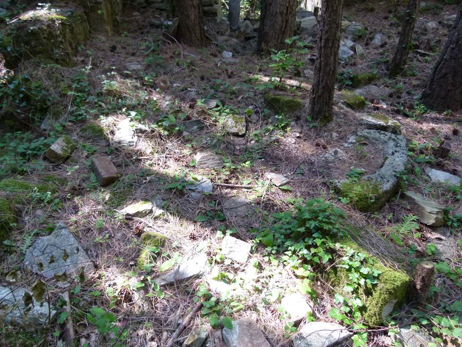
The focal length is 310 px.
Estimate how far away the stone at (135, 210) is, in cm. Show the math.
Opposite edges: (121, 213), (153, 204)
Actual span ≈ 31.8 cm
Apparent span = √((153 − 121)² + (213 − 204)²) = 33 px
Depth = focal length × actual span ÷ apparent span = 310 × 31.8 ÷ 33 = 298.7 cm
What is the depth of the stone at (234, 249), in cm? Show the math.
Opposite edges: (221, 243), (249, 254)
Actual span ≈ 26.3 cm
Apparent span = √((249 − 221)² + (254 − 243)²) = 30 px
Depth = focal length × actual span ÷ apparent span = 310 × 26.3 ÷ 30 = 271.8 cm
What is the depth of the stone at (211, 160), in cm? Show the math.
Opposite edges: (194, 158), (223, 161)
Actual span ≈ 34.7 cm
Apparent span = √((223 − 194)² + (161 − 158)²) = 29 px
Depth = focal length × actual span ÷ apparent span = 310 × 34.7 ÷ 29 = 370.9 cm
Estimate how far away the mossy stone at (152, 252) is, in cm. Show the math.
Opposite edges: (147, 231), (142, 270)
Actual span ≈ 33.5 cm
Apparent span = √((147 − 142)² + (270 − 231)²) = 39 px
Depth = focal length × actual span ÷ apparent span = 310 × 33.5 ÷ 39 = 266.3 cm
